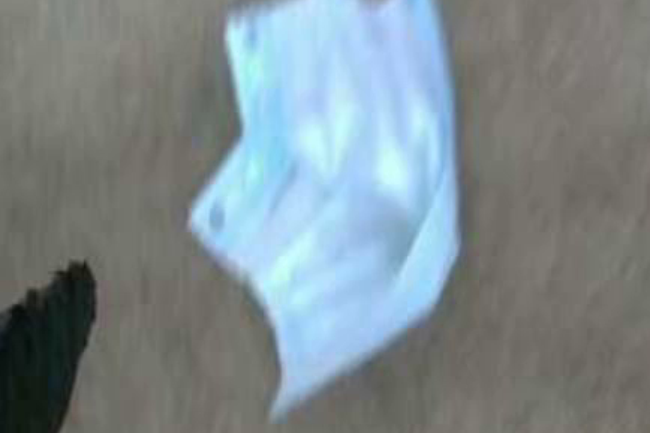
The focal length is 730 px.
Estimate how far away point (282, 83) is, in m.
0.291
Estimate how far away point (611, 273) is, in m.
0.277
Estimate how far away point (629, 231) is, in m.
0.277
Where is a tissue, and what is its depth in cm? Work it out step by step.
Pixel: (337, 188)
Opposite edges: (189, 222), (457, 163)
Apparent span = √((457 - 189)² + (222 - 163)²) = 274 px
Real span ≈ 10.8 cm
Distance from the camera = focal length × real span / apparent span = 730 × 10.8 / 274 = 28.8 cm
